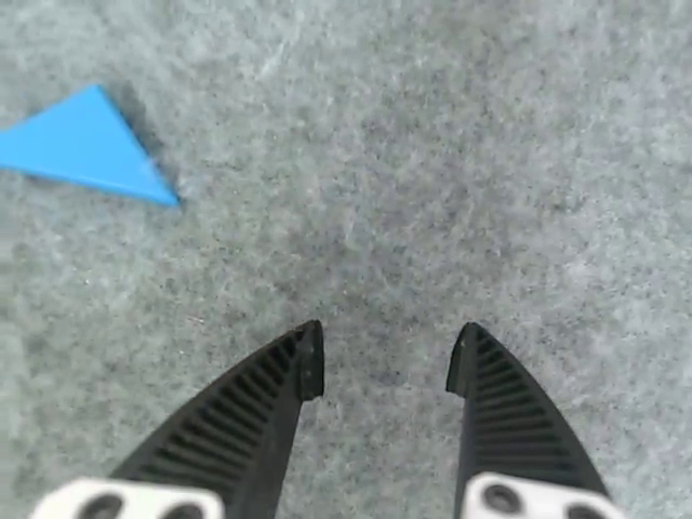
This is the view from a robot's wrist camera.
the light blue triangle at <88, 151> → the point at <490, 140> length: 10.6 centimeters
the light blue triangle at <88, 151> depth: 11.8 centimeters
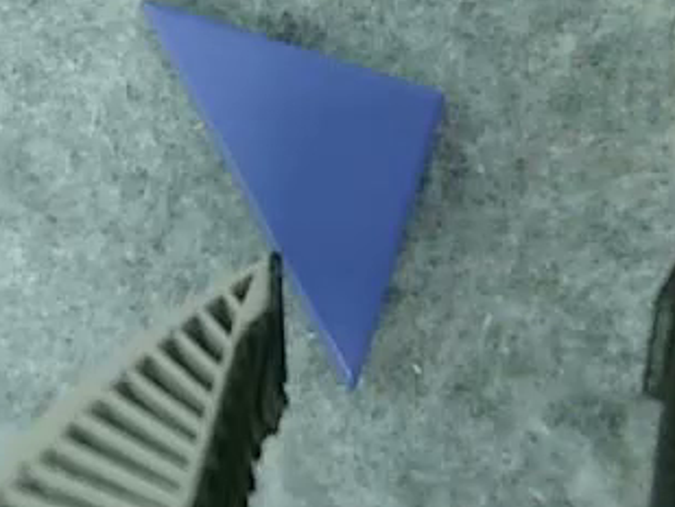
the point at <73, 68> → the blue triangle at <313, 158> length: 4.1 centimeters
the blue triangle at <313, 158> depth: 14.9 centimeters
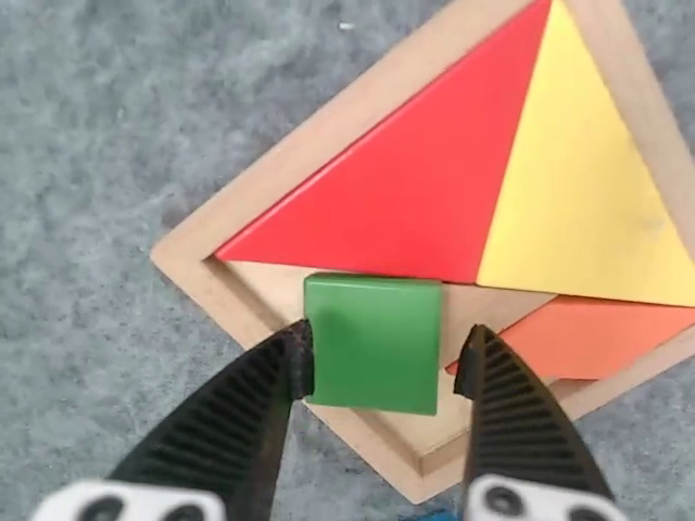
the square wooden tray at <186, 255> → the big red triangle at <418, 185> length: 6.2 centimeters
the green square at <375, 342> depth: 13.0 centimeters
